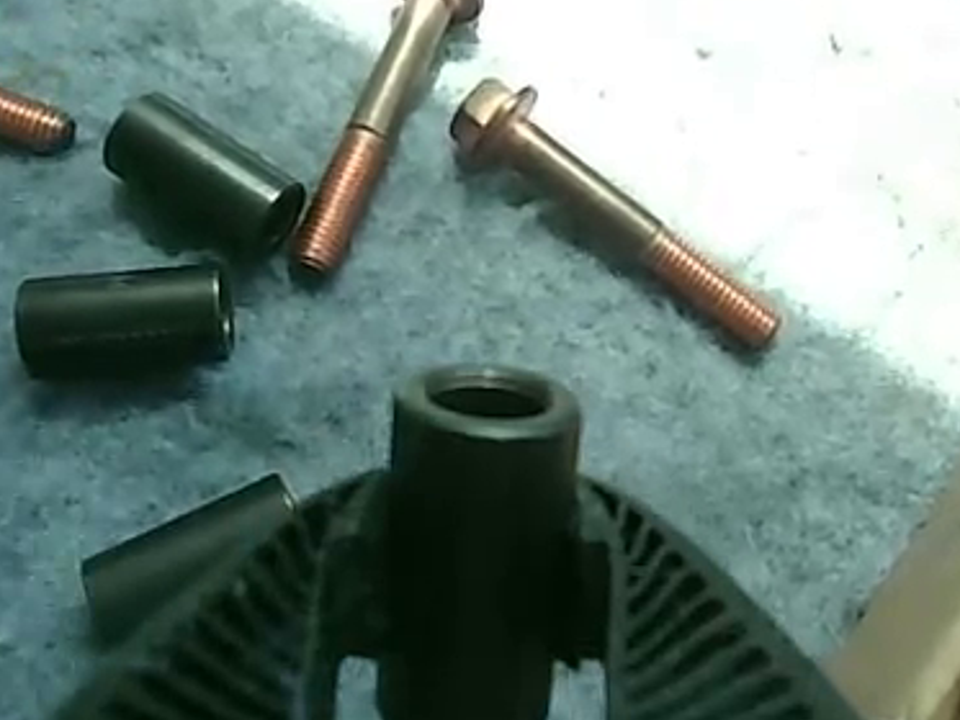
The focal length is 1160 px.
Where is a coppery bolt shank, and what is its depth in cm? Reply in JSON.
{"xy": [492, 127], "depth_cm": 22.3}
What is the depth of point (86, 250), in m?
0.218
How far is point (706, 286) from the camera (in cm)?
22.2
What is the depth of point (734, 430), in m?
0.219
